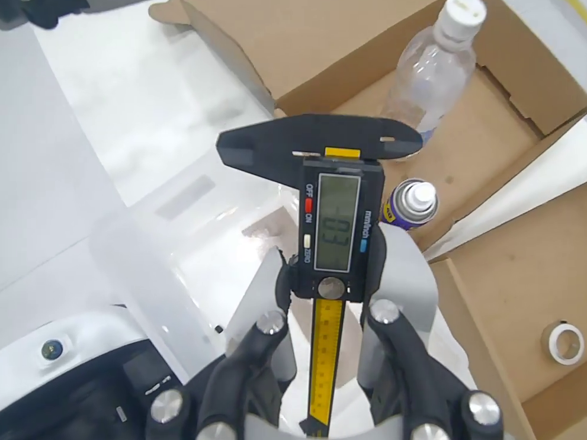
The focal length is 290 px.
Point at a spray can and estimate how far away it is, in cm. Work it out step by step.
Location: (410, 206)
Edges: (390, 195), (435, 213)
Span in pixels = √((435 - 390)² + (213 - 195)²) = 48 px
Actual span ≈ 4.3 cm
Distance = focal length × actual span / span in pixels = 290 × 4.3 / 48 = 26.0 cm
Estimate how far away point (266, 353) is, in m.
0.081
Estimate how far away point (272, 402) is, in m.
0.084
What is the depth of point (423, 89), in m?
0.233
